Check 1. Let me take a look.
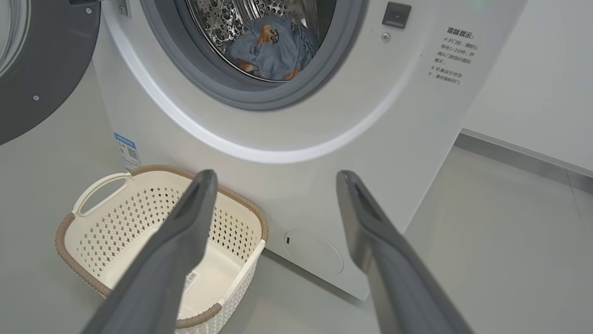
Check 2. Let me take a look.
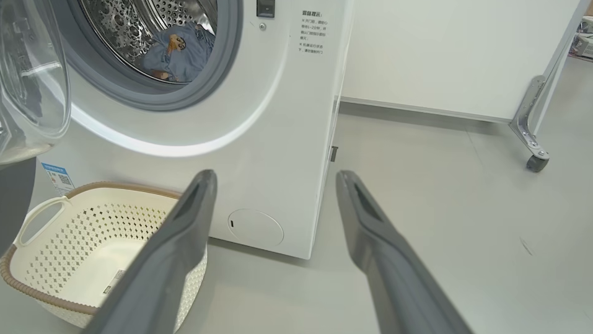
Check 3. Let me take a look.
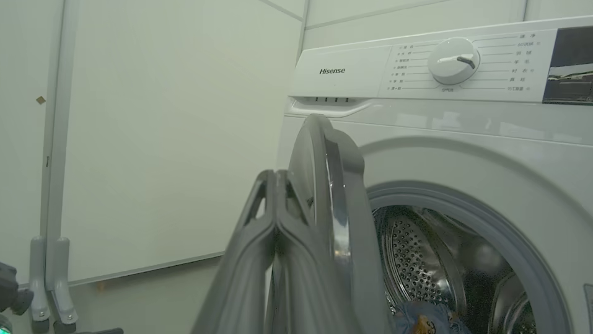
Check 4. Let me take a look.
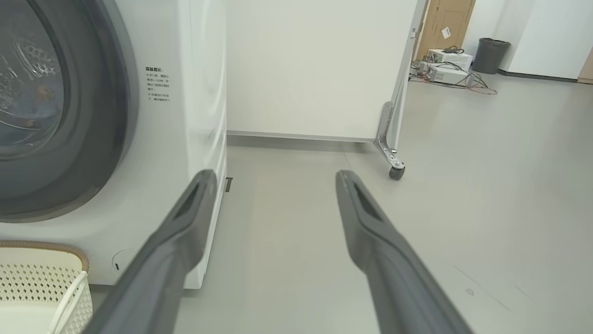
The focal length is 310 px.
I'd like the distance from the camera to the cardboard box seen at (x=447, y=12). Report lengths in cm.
277.7cm
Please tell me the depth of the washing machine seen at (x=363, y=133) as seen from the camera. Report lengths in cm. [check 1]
36.7cm
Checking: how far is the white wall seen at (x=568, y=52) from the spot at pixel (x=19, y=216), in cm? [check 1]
128.9cm
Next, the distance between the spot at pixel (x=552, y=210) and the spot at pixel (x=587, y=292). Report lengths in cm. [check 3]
8.2cm
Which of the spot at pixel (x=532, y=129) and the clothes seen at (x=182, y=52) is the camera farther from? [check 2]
the spot at pixel (x=532, y=129)
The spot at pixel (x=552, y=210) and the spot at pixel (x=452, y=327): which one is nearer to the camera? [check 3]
the spot at pixel (x=552, y=210)
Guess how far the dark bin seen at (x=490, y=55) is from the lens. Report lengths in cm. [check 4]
282.9cm
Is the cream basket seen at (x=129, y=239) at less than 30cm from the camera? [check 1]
no
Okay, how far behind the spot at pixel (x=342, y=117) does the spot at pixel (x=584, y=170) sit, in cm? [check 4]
20.3cm
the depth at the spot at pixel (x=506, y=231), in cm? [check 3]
34.6cm
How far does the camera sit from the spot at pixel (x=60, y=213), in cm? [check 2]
49.4cm
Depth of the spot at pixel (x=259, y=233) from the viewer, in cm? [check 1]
49.3cm
